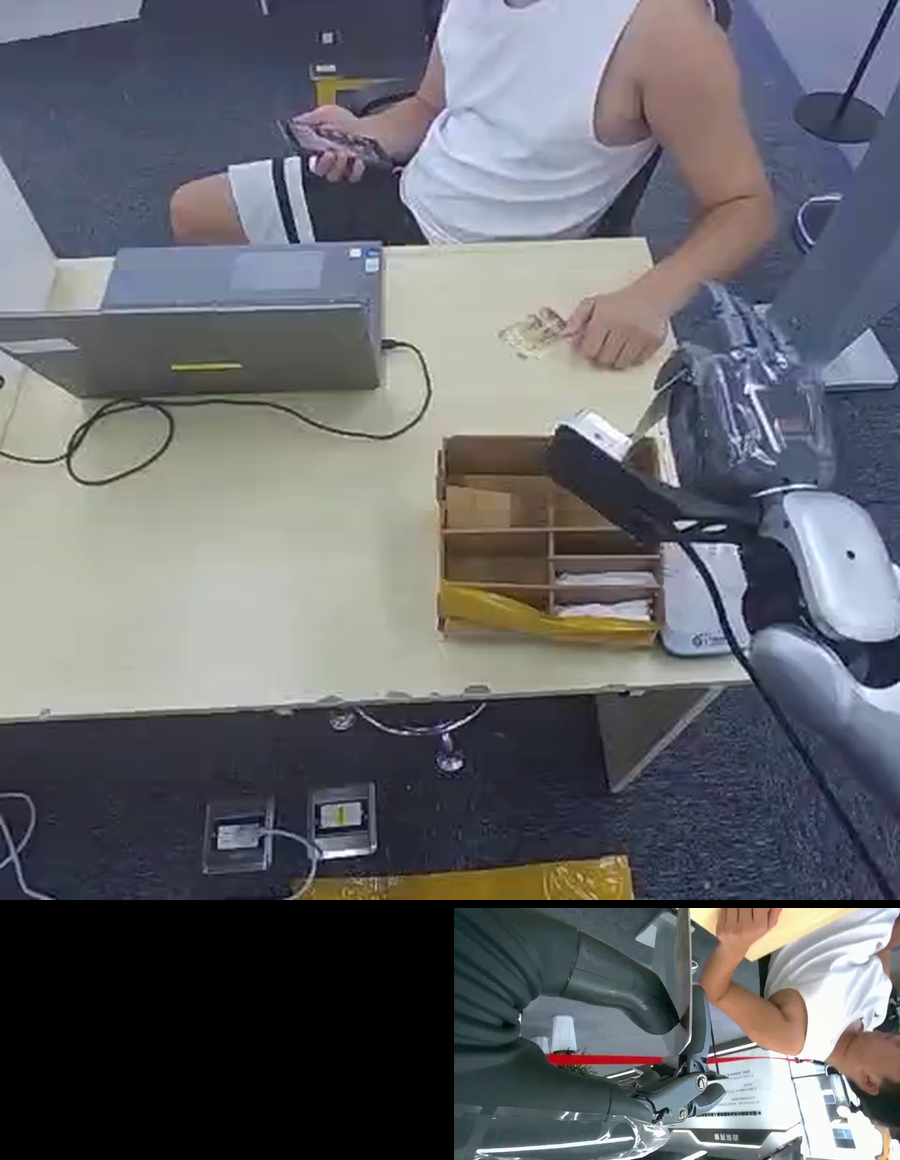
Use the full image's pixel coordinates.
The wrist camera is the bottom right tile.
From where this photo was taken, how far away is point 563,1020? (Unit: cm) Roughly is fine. 277 cm
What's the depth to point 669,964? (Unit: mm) 1371 mm
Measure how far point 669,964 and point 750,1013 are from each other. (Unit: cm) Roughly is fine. 86 cm
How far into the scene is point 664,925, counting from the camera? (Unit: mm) 1457 mm
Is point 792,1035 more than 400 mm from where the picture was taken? yes
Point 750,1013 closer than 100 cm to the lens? yes
